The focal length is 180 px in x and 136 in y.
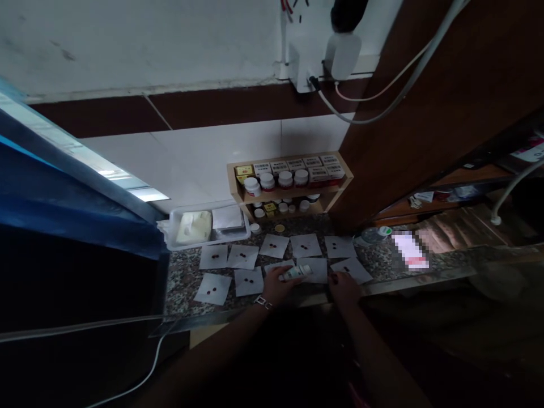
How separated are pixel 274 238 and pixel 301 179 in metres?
0.324

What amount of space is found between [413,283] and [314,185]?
1.825ft

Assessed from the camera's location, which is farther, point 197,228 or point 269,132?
point 197,228

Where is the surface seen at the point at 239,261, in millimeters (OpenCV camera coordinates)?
(-108, 255, 616)

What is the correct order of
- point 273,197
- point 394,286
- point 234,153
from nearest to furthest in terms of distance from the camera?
point 234,153, point 273,197, point 394,286

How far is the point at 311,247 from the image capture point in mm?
618

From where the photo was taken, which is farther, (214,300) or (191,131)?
(214,300)

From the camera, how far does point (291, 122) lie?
14.46 inches

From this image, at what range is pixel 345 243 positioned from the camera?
621mm

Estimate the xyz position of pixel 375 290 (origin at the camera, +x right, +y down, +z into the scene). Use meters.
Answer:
(0.334, 0.370, 0.560)

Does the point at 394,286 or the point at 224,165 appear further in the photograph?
the point at 394,286

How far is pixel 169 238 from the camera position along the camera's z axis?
627mm

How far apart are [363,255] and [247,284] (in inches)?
15.91

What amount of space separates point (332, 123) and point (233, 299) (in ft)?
2.271

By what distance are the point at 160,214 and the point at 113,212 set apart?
0.670 ft

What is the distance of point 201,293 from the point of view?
575mm

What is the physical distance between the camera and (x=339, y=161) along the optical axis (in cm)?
44.3

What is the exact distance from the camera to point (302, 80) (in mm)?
231

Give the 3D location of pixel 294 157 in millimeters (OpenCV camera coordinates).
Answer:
(60, -161, 460)

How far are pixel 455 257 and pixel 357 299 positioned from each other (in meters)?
0.426

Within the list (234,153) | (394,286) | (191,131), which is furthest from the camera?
(394,286)

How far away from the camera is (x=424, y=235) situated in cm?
60.1

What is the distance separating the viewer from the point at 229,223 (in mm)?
649
